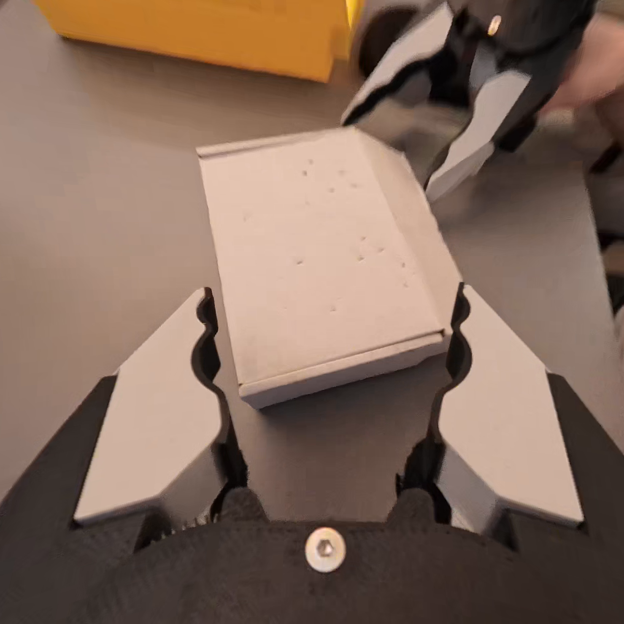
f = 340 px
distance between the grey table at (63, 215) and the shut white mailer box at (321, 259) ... 21 cm
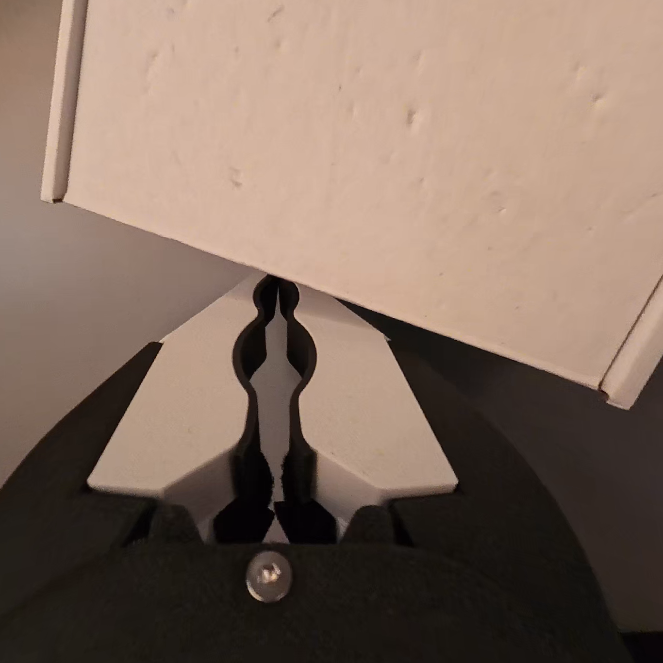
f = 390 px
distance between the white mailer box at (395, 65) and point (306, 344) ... 7 cm
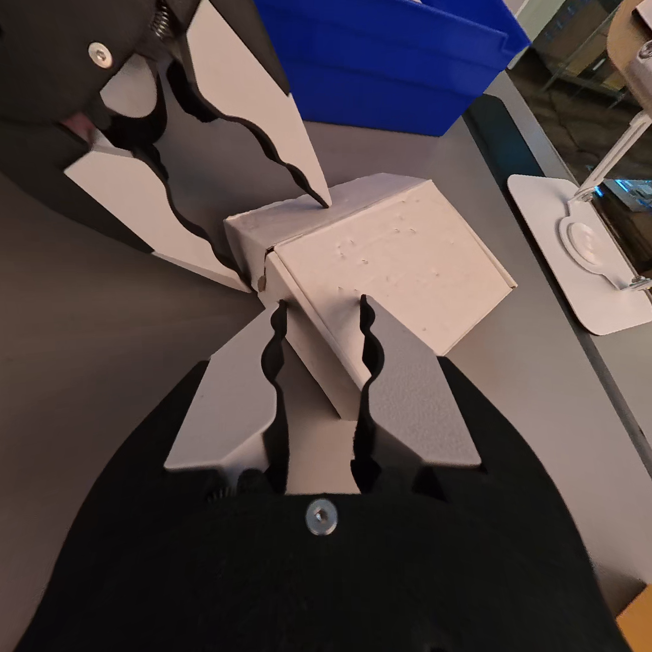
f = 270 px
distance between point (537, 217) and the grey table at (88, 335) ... 46 cm
